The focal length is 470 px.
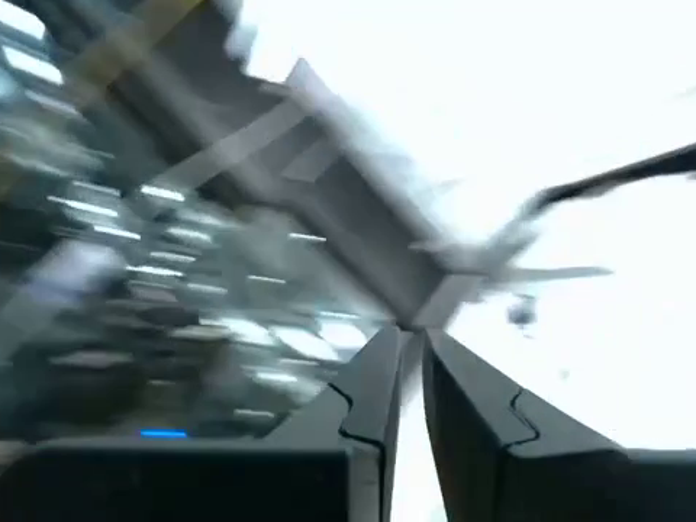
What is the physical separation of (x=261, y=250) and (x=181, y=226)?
33.9 cm

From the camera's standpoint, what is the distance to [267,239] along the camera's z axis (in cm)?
207.6

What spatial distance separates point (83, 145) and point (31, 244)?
443 millimetres

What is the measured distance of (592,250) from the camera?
1.090m

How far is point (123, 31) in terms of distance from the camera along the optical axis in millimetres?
1855

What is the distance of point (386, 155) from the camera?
6.033 feet

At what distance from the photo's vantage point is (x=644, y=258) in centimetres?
109.3

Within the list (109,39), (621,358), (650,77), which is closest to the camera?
(650,77)

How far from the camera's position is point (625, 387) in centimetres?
117.2

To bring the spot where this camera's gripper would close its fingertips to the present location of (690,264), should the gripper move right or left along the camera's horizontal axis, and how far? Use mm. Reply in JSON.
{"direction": "right", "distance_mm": 796}

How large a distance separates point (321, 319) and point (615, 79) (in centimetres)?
144.1

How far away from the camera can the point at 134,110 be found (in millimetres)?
1962

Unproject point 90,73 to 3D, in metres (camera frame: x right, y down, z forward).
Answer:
(-1.025, -0.749, 1.902)

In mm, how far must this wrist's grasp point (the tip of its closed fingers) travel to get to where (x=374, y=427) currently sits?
49

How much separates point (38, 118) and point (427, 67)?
1532mm

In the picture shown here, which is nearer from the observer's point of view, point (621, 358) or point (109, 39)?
point (621, 358)

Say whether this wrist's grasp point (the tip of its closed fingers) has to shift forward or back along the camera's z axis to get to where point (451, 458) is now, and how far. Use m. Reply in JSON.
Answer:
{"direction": "back", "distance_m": 0.030}

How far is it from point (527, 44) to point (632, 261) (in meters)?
0.597

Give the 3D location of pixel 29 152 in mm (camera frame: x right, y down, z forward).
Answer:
(-1233, -419, 1854)

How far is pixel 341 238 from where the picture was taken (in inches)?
82.92

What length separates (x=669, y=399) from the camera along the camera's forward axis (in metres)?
1.109

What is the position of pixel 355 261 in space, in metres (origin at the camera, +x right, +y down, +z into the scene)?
(0.037, 0.003, 2.115)

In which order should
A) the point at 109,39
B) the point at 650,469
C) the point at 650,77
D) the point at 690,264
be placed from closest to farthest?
the point at 650,469, the point at 650,77, the point at 690,264, the point at 109,39

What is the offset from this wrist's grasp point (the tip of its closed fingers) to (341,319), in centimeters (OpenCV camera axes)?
(-4.2, 24.2, 199.2)

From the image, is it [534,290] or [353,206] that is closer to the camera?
[534,290]

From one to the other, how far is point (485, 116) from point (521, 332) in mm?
634

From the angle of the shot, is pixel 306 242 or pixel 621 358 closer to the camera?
pixel 621 358
